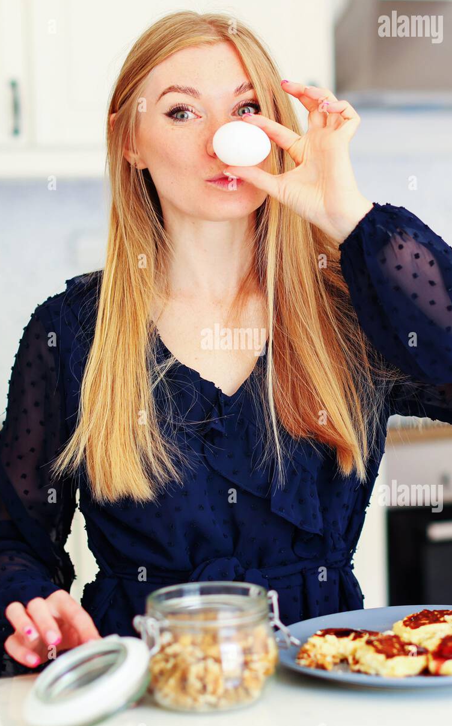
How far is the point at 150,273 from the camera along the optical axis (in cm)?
127

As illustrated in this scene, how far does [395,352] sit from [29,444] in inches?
19.7

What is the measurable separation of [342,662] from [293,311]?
550 millimetres

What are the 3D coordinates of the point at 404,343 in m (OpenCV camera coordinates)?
(0.19, -0.02, 0.99)

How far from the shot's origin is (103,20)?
7.89 feet

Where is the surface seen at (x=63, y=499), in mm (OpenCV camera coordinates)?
(-214, 180, 1219)

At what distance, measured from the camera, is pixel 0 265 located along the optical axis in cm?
275

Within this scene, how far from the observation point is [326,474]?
118 cm

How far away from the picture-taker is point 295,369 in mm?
1193

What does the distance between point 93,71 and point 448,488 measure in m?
1.48

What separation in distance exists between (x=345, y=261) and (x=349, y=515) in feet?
1.22

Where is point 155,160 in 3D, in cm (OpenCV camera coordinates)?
(-9, -26, 121)

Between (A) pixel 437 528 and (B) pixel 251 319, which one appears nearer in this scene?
(B) pixel 251 319

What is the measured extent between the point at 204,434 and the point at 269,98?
0.43 metres

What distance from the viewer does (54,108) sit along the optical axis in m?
2.41

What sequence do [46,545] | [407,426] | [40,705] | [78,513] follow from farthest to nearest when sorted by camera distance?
[407,426]
[78,513]
[46,545]
[40,705]

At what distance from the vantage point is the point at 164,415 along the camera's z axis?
1188 millimetres

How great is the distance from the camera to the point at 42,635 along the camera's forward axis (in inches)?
33.8

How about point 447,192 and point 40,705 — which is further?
point 447,192

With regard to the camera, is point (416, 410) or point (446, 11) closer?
point (416, 410)

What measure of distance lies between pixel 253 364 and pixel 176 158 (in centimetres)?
29

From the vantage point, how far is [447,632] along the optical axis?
2.53 feet

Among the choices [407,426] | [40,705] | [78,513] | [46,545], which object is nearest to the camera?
[40,705]
